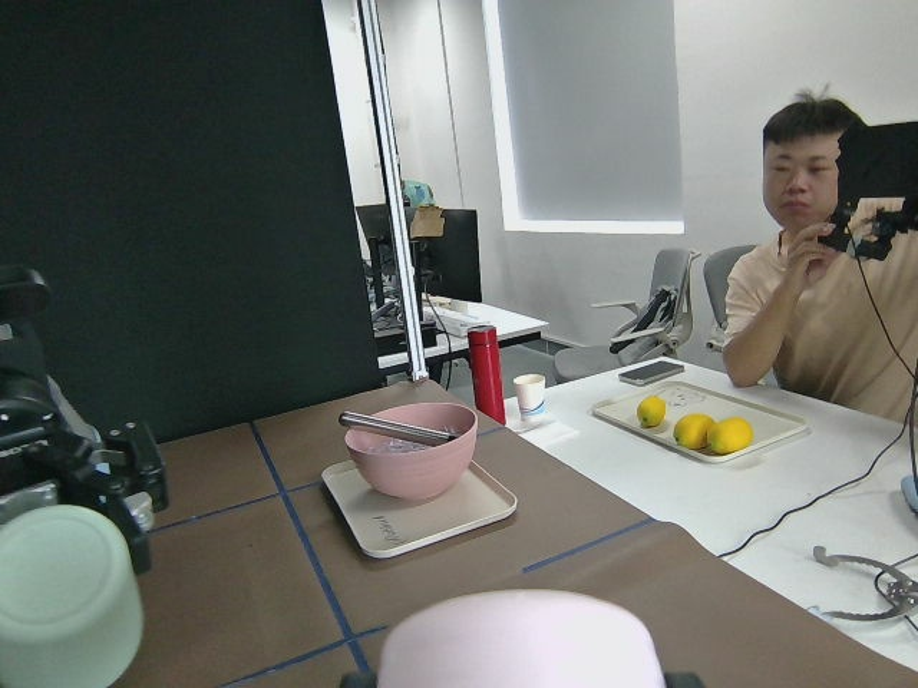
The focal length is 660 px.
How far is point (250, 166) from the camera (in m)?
1.37
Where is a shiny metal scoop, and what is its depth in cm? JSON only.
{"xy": [425, 436], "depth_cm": 96.8}
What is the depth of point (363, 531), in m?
0.90
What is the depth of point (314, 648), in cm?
68.1
